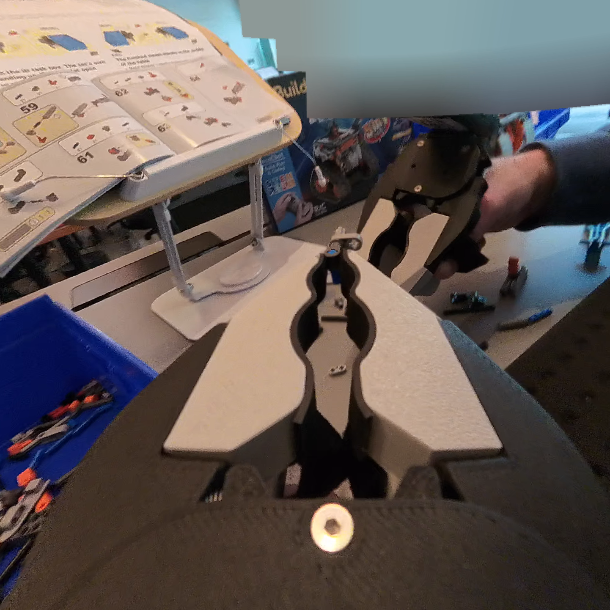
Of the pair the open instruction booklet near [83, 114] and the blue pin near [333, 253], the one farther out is the open instruction booklet.
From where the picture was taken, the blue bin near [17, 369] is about 33.6 centimetres away.
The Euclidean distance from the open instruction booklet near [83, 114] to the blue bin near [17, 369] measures 23.6 centimetres.
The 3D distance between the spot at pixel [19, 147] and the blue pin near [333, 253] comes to 30.6 centimetres.
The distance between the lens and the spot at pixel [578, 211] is 26.8 centimetres.
